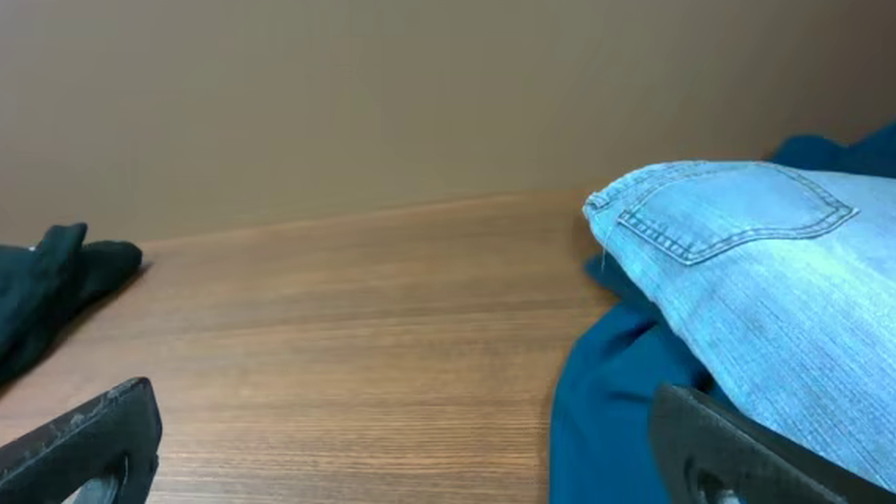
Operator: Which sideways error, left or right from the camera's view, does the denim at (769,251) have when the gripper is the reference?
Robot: Right
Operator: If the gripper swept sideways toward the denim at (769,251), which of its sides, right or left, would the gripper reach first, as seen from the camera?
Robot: Left
